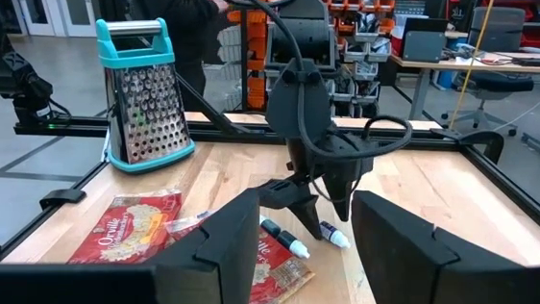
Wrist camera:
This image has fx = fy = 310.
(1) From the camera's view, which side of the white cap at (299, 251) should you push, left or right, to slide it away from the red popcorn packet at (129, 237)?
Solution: left
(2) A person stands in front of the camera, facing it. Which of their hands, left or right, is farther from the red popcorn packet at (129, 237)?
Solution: left
